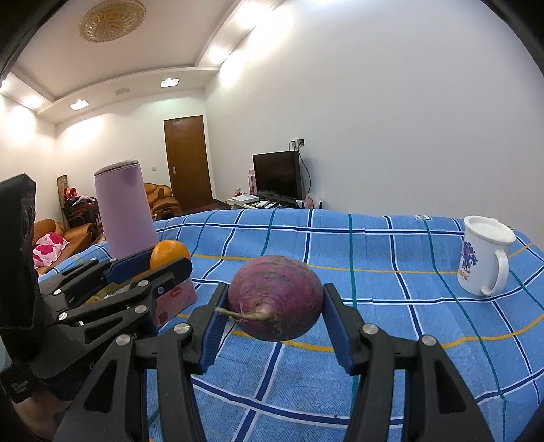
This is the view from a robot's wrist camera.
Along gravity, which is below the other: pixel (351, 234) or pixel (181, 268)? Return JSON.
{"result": "pixel (351, 234)"}

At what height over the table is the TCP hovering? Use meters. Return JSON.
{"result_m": 0.093}

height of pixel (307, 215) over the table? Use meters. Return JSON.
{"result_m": 0.057}

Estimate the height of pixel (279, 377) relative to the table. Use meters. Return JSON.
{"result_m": 0.000}

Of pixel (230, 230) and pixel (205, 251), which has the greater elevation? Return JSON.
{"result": "pixel (230, 230)"}

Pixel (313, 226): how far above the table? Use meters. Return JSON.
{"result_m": 0.043}

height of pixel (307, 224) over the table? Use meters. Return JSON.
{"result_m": 0.045}

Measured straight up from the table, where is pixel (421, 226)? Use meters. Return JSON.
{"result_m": 0.052}

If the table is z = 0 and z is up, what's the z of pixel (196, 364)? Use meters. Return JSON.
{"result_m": 0.111}

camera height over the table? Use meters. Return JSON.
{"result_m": 0.174}

